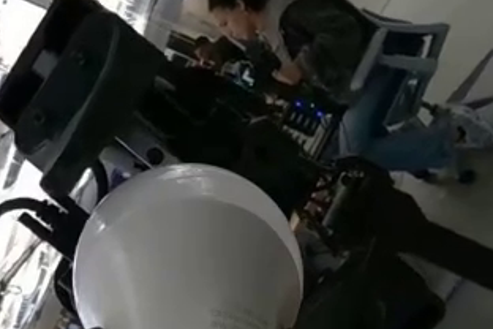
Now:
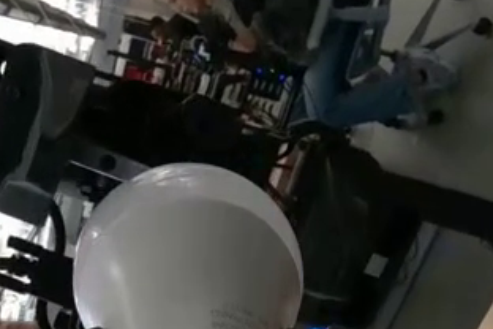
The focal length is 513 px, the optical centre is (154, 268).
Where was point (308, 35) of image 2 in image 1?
[353, 76]
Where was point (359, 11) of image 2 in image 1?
[406, 60]
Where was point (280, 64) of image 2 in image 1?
[320, 100]
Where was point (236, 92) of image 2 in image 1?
[272, 121]
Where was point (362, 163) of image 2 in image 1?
[403, 206]
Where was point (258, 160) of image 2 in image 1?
moved
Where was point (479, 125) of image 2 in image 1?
out of view
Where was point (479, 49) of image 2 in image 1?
out of view
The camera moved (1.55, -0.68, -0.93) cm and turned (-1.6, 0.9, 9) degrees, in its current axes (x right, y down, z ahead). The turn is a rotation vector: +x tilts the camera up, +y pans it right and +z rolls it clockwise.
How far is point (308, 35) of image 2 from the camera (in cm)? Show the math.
Match in image 1: (353, 76)
Lens distortion: small
Corrected for the turn = (353, 76) rotated by (1.6, -0.9, -9) degrees = (312, 32)
Disparity in x = 312 - 308 = 4 px, too small to triangulate
Depth by eye ≈ 211.3 cm
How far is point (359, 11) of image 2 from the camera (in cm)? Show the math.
Match in image 1: (406, 60)
Lens distortion: small
Corrected for the turn = (406, 60) rotated by (1.6, -0.9, -9) degrees = (362, 8)
Disparity in x = 362 - 359 = 3 px, too small to triangulate
Depth by eye ≈ 210.4 cm
